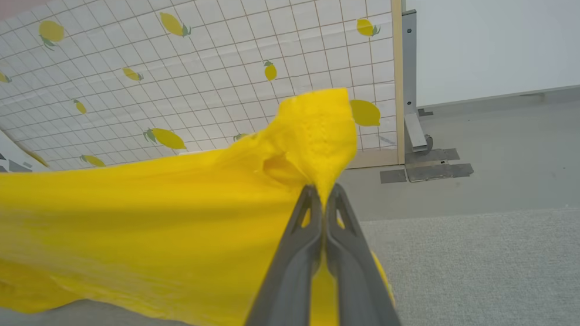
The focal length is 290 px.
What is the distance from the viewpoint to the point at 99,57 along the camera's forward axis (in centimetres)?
73.9

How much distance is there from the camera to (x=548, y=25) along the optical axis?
0.639m

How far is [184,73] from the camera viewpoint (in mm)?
735

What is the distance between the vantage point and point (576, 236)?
24.4cm

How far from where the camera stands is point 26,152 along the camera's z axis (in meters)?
1.047

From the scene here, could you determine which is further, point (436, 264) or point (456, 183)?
point (456, 183)

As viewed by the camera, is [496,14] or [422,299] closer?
[422,299]

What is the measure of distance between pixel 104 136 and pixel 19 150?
37.4 centimetres

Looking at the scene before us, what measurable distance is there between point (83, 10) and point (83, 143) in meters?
0.473

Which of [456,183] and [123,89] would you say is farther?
[123,89]

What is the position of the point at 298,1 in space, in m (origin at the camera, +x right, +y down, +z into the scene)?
(0.018, -0.324, 0.576)

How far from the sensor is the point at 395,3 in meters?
0.547

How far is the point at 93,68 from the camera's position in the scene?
2.508 ft

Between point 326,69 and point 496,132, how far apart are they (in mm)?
546

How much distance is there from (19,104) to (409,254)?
1137 mm

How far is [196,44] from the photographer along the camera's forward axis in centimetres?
67.8

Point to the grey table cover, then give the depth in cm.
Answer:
[524, 282], 22.8 cm

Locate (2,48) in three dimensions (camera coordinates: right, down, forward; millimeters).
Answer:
(-734, -293, 756)
